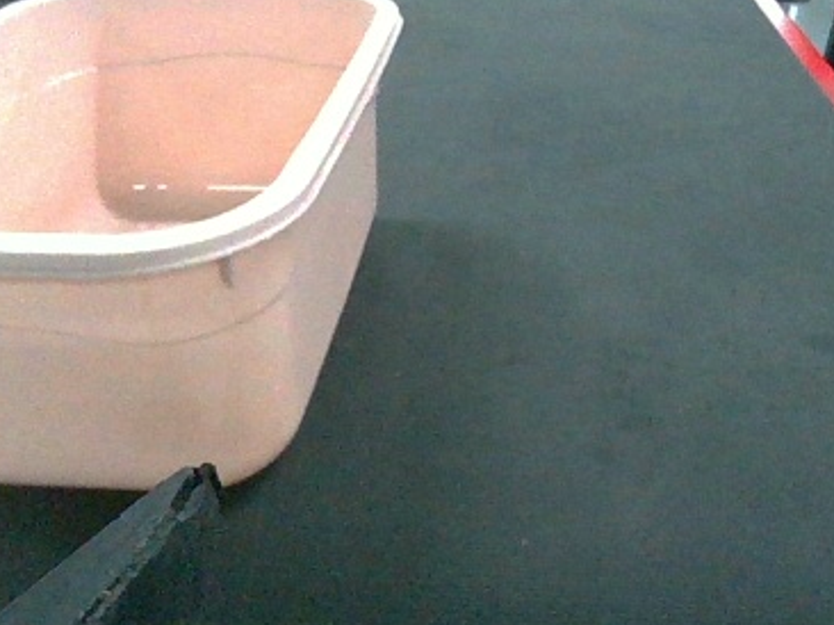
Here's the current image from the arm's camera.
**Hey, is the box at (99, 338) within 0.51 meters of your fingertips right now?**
Yes

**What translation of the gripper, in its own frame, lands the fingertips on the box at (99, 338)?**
0.158 meters left, 0.113 meters down, 0.202 meters forward

